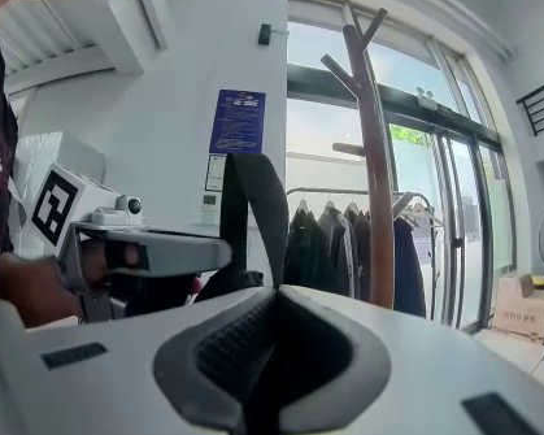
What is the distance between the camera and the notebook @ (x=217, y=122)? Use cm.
no notebook visible

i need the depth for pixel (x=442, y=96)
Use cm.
approximately 183.0 centimetres

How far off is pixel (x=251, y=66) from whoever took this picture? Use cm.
approximately 110.8 centimetres

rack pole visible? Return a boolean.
true

